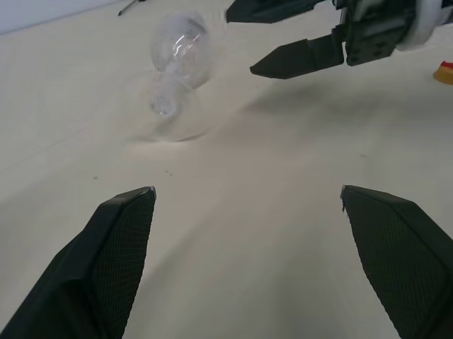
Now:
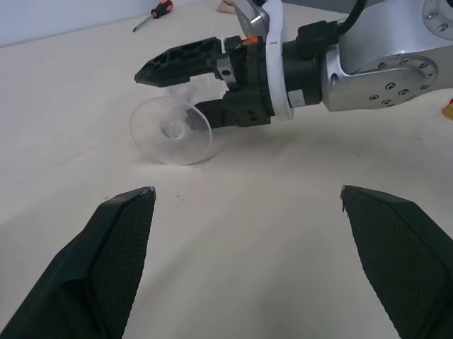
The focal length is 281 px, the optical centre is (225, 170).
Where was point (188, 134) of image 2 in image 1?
[179, 109]
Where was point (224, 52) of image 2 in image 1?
moved
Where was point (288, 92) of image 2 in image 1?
moved
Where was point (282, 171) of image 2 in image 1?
[275, 143]
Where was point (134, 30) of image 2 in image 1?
[119, 14]
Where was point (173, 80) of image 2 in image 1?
moved
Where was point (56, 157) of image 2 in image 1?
[47, 143]
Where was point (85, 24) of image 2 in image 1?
[68, 10]
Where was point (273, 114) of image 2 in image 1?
moved
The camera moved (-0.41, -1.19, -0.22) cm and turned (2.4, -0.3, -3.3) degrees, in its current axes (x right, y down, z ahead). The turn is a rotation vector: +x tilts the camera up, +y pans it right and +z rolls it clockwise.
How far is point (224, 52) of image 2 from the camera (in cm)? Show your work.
Match in image 1: it moved, so can't triangulate
Depth ≈ 20.2 cm
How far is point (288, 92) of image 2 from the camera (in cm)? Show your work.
Match in image 1: it moved, so can't triangulate
Depth ≈ 20.1 cm
